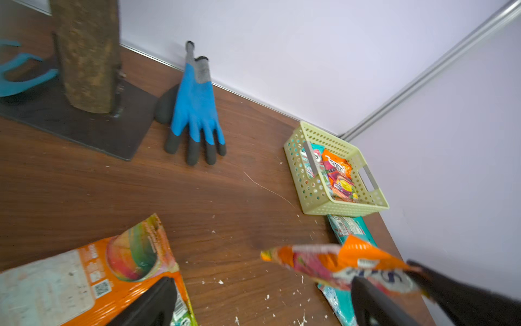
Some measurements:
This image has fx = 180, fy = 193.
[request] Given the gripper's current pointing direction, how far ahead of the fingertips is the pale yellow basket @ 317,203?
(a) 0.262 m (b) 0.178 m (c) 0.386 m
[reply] a
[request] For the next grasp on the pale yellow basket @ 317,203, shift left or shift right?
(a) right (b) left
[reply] a
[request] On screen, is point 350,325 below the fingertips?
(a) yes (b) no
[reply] a
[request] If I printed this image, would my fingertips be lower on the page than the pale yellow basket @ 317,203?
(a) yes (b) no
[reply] a
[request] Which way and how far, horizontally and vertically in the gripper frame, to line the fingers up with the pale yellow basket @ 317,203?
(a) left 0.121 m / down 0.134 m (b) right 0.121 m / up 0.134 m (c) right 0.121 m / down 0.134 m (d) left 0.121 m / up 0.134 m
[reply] c
